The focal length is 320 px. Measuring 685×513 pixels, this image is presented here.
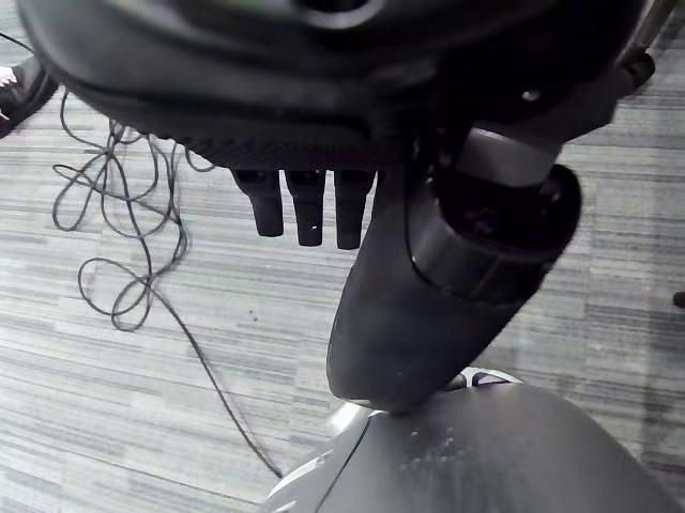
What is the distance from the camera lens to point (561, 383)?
0.557 m

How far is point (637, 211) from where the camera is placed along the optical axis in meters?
0.566

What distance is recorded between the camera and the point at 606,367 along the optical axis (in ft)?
1.802

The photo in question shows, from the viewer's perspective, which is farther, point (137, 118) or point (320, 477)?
point (320, 477)

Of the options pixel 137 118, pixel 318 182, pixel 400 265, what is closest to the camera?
pixel 137 118

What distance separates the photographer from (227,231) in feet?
2.165

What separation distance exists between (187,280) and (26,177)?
1.683ft

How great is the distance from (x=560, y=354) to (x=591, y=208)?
265 mm

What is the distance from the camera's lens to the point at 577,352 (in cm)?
55.8

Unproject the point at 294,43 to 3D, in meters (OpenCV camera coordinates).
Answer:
(-0.008, -0.030, 0.043)

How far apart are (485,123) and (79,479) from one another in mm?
972

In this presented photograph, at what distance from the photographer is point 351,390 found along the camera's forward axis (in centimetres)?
12.3

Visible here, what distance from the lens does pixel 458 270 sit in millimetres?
67

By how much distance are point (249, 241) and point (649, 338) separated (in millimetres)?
737

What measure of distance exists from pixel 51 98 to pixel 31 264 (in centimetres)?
40.6

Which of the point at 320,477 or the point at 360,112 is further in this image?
the point at 320,477

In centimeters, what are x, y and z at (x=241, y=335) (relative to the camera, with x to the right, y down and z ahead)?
(-22.8, 12.7, 63.3)

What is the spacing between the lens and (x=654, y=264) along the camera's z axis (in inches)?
21.80

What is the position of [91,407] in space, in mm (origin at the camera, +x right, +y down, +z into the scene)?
(-556, 287, 673)

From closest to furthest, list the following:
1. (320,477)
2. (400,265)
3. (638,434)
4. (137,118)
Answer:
(137,118)
(400,265)
(320,477)
(638,434)

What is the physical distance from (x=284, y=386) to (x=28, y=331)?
0.614 m

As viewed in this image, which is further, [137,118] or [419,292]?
[419,292]

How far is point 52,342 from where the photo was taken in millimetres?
702
